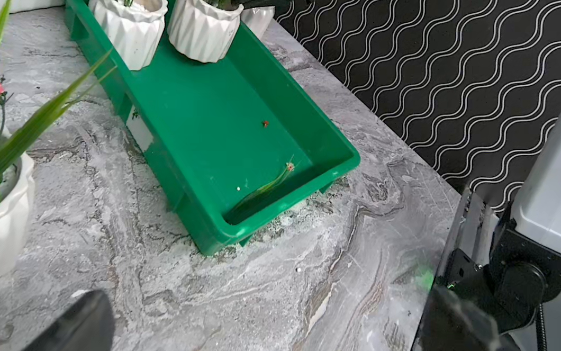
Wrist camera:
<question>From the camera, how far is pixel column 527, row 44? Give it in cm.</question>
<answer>56 cm</answer>
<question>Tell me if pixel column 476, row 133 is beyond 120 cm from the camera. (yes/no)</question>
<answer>no</answer>
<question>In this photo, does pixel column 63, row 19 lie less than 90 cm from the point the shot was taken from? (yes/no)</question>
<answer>yes</answer>
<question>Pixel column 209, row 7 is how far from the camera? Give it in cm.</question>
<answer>44 cm</answer>
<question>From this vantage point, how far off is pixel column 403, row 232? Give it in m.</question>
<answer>0.53 m</answer>
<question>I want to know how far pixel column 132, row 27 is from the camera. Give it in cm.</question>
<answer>39 cm</answer>
